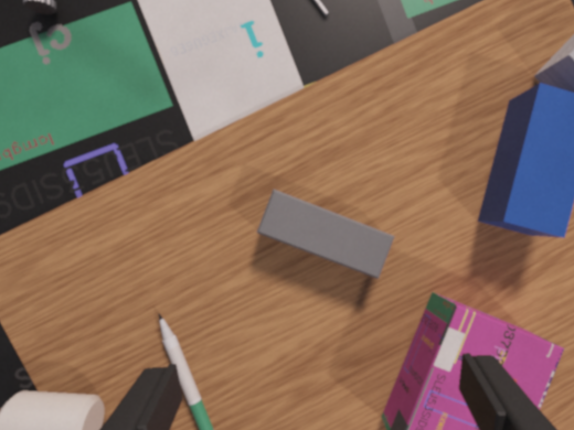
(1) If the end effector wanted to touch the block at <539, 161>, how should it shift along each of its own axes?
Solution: Right: 4.5 inches, up: 1.4 inches, forward: 4.5 inches.
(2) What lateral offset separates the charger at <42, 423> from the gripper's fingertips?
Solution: Left: 5.3 inches.
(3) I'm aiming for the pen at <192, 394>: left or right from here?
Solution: Left.
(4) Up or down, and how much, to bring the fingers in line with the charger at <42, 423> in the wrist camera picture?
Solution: Down: 3.3 inches.
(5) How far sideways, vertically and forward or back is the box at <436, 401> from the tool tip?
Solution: Right: 2.3 inches, down: 2.9 inches, forward: 2.7 inches.
